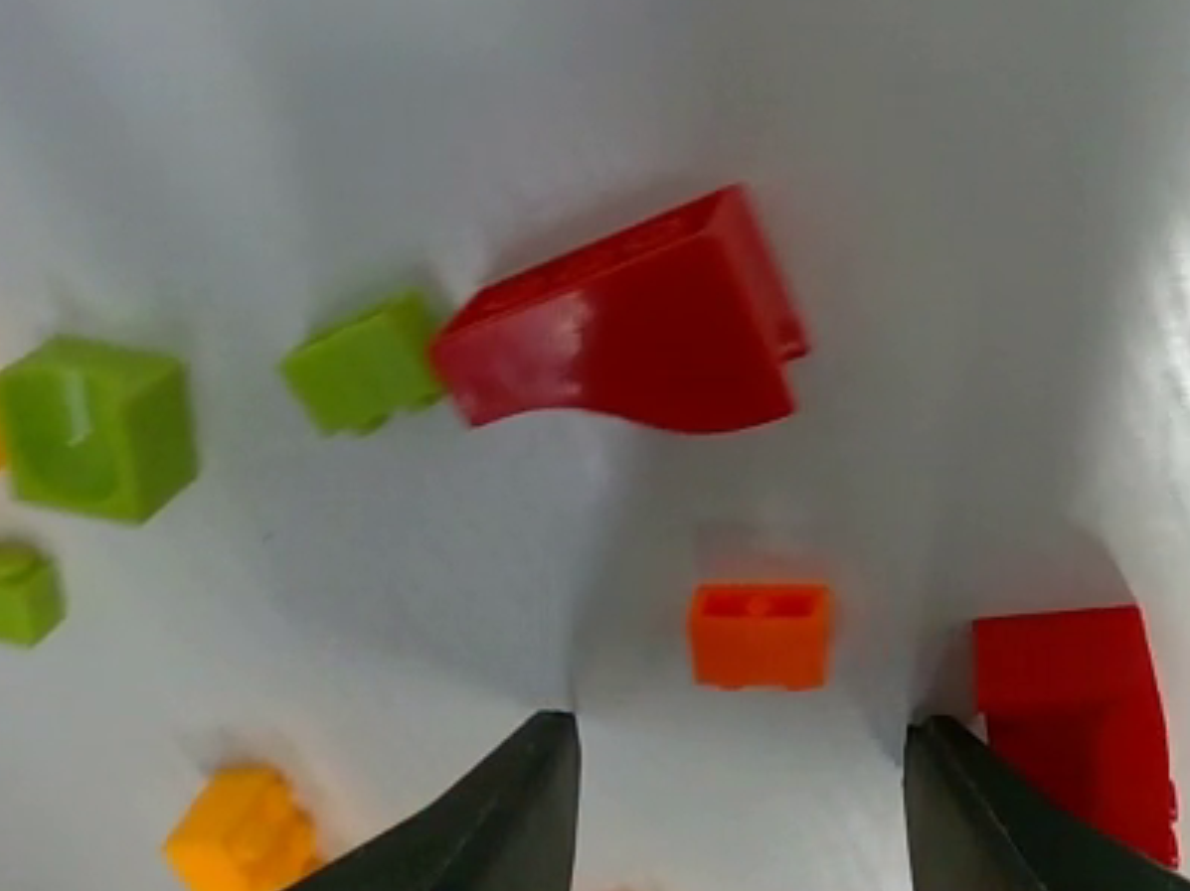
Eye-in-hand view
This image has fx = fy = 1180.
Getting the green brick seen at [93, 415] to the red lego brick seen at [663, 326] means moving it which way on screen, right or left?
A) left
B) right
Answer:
B
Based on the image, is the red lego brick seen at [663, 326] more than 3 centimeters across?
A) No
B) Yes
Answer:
A
